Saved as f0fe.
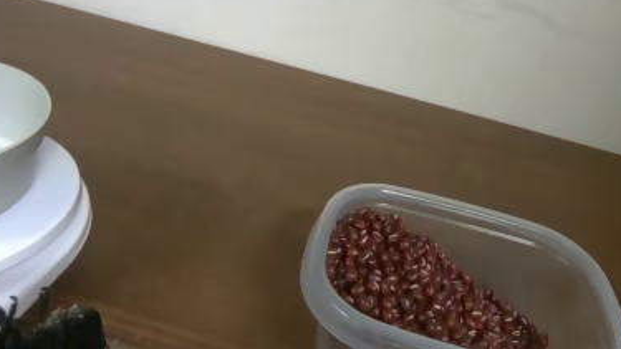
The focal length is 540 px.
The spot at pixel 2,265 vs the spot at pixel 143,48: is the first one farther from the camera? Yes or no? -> no
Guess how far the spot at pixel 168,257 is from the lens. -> ~13.6 in
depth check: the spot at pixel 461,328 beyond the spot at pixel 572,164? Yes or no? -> no
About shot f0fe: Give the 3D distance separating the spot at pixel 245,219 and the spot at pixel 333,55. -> ~11.4 in
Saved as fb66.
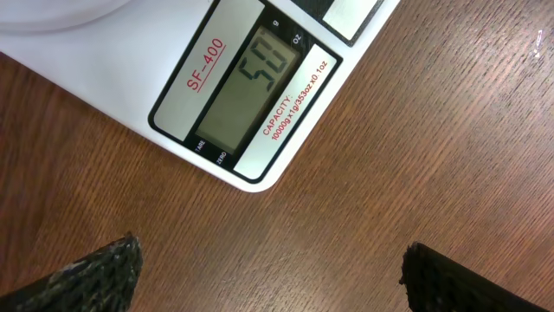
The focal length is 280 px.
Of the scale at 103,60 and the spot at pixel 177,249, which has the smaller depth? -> the scale at 103,60
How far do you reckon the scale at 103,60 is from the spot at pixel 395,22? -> ~5.0 in
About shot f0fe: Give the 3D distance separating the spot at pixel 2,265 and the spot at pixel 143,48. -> ~14.3 in
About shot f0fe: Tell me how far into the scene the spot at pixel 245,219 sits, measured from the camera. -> ~15.3 in
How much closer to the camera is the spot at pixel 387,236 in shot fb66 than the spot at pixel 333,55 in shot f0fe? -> 18.0 in
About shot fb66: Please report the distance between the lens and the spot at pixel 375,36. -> ~4.7 in
